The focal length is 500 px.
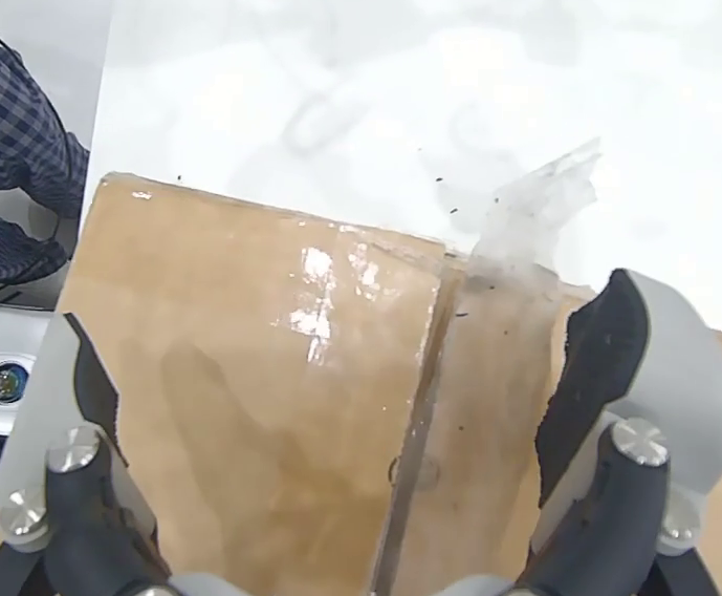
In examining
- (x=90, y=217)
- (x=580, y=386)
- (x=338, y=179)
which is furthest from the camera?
(x=338, y=179)

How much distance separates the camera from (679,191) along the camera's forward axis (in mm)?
326

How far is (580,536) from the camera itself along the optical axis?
68mm

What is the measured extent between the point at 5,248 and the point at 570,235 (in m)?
0.705

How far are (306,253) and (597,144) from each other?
0.266m

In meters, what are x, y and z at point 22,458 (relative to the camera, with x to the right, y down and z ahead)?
(-0.059, 0.028, 0.085)

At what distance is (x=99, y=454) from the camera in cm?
8.1

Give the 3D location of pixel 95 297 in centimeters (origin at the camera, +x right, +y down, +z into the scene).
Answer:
(-8.8, 0.0, 16.1)

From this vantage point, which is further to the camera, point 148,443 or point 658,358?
point 148,443

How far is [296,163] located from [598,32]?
23.9 centimetres

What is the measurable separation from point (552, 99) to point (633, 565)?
1.114 feet

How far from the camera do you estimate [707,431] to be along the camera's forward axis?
78 millimetres

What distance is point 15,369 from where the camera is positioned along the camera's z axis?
559mm

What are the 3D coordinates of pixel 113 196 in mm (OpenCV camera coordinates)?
(-85, -34, 166)

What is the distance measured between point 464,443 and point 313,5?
34.3 cm

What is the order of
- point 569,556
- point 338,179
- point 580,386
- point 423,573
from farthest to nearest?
point 338,179 > point 423,573 > point 580,386 > point 569,556

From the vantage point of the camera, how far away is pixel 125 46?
1.190ft

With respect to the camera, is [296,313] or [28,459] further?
[296,313]

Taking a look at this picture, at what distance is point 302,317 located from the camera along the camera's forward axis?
0.155m

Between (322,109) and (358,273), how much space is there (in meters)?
0.230

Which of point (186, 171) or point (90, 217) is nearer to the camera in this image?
point (90, 217)

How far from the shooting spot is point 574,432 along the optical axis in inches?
3.44

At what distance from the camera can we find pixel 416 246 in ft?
0.512
